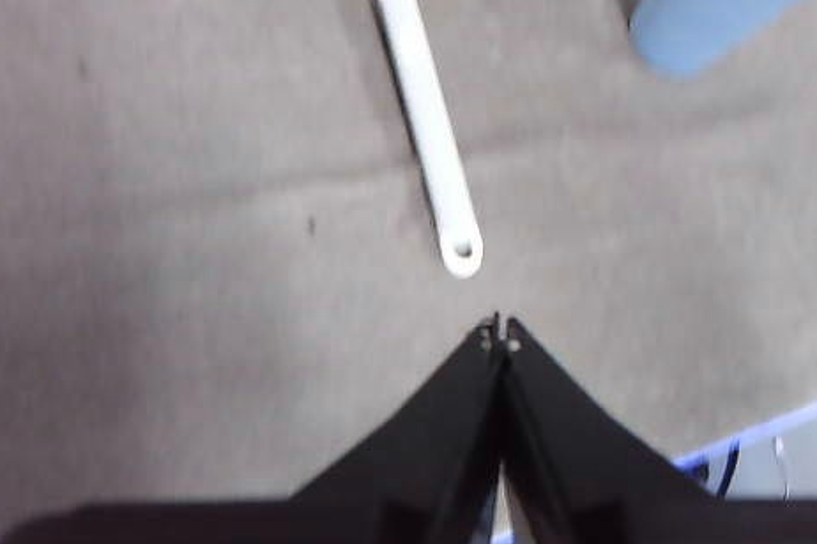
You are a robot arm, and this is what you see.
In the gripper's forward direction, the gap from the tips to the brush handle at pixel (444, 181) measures 24.6 centimeters.
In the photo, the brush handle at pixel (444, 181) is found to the left of the gripper.
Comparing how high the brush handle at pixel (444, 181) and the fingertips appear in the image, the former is higher.
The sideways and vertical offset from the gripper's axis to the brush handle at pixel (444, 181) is 2.6 centimeters to the left and 6.2 centimeters down.
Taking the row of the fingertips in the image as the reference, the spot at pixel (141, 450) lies below it.
